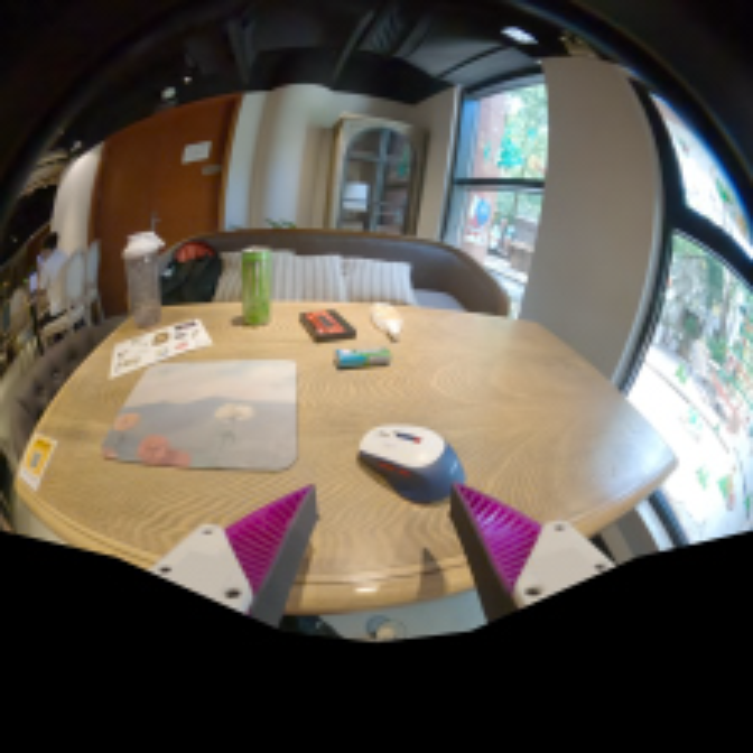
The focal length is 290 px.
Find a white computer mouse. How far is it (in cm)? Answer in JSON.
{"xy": [415, 462], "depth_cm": 25.1}
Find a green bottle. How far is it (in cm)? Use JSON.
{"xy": [257, 263], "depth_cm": 47.6}
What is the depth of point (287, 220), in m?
2.462
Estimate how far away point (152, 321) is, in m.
0.502
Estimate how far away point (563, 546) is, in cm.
7.5
